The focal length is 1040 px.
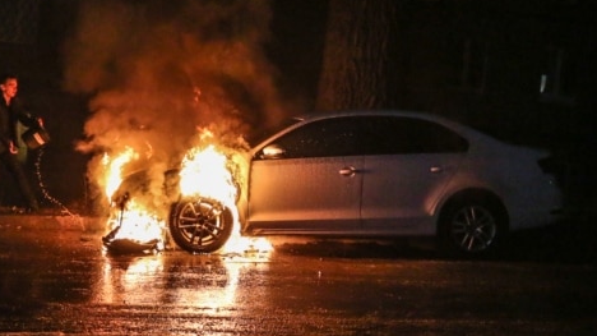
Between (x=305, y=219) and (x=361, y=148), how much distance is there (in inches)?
37.4

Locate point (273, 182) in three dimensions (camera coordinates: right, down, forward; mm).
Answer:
(-253, 143, 10556)

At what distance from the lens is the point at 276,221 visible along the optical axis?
34.7ft

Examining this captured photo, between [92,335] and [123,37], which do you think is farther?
[123,37]

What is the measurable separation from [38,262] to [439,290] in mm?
3765

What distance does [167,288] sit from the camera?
8.68 m

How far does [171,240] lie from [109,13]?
191 inches

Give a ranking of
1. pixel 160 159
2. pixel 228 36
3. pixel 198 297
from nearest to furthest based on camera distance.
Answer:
pixel 198 297 < pixel 160 159 < pixel 228 36

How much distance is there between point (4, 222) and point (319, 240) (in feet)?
12.6

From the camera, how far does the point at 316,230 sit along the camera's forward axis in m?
10.7

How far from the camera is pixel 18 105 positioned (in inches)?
541

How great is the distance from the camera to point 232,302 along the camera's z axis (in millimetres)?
8178

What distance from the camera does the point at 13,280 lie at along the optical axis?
878 cm

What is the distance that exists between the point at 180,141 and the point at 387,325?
4.24 metres

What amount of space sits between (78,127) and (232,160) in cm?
1078

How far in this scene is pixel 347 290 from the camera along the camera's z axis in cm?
881

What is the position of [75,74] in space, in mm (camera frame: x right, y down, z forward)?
(-3024, -1265, 14104)

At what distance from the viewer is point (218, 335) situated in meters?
7.04

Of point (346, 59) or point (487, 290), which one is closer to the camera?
point (487, 290)

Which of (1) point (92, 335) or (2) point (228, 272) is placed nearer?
(1) point (92, 335)

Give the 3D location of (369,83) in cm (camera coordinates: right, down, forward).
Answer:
(94, -111, 1370)

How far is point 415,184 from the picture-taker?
10771 millimetres

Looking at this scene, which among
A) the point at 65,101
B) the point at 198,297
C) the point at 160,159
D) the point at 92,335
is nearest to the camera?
the point at 92,335
